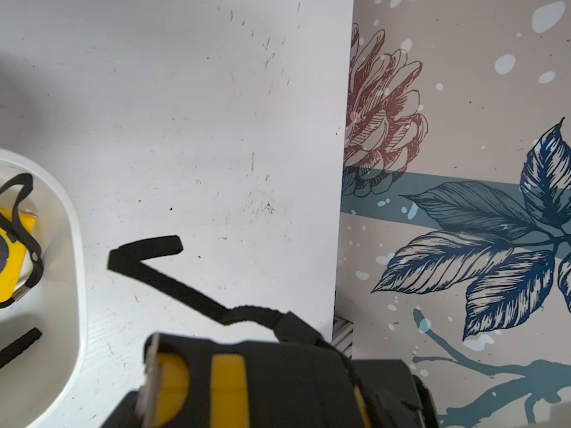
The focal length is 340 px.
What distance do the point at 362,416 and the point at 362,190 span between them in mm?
596

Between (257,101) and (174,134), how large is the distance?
0.399 ft

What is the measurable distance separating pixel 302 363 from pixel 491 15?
1.864ft

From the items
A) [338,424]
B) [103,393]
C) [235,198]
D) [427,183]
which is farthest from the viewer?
[427,183]

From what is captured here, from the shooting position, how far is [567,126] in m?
0.461

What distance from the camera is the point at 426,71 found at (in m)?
0.553

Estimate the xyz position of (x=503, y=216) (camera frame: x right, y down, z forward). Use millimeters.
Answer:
(319, 4, 524)

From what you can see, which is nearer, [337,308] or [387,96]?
[387,96]

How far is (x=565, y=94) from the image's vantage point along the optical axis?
456 mm

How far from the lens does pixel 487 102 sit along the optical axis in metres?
0.510

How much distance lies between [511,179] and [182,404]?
56.3 centimetres

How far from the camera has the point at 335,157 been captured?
55.5 centimetres

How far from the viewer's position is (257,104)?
0.396m

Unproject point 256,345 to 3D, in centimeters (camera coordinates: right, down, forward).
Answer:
(-0.8, 3.4, 9.2)

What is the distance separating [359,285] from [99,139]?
0.566m

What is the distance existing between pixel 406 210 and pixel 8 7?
1.897 feet

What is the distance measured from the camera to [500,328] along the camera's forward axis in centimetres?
55.6

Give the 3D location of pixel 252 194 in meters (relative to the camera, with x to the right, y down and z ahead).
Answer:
(-0.043, -0.023, 0.414)

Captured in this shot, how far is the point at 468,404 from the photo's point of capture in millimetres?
607

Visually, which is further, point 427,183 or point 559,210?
point 427,183

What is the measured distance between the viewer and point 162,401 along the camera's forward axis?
0.071m

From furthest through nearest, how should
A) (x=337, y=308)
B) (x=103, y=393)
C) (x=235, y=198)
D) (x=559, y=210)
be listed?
(x=337, y=308) > (x=559, y=210) > (x=235, y=198) > (x=103, y=393)

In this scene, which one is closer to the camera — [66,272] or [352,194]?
[66,272]
